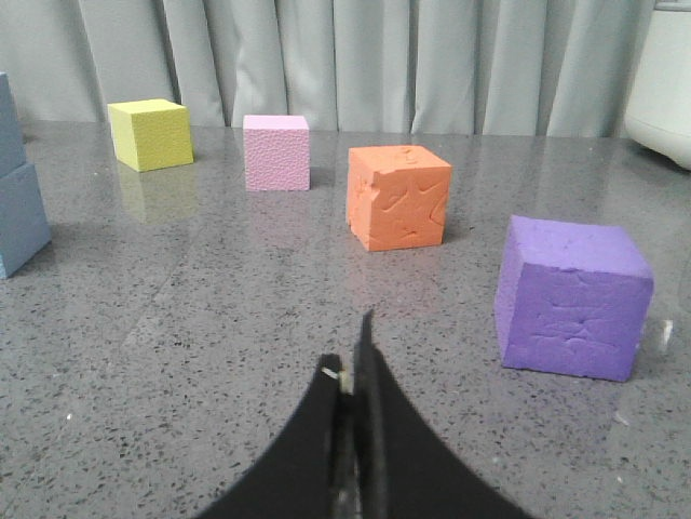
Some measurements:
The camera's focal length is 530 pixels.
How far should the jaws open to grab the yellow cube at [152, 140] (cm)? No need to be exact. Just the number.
8
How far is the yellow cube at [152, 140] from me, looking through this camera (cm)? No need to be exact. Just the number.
54
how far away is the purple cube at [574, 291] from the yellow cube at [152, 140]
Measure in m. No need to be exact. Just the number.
0.44
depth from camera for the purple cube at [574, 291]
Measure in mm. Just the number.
244
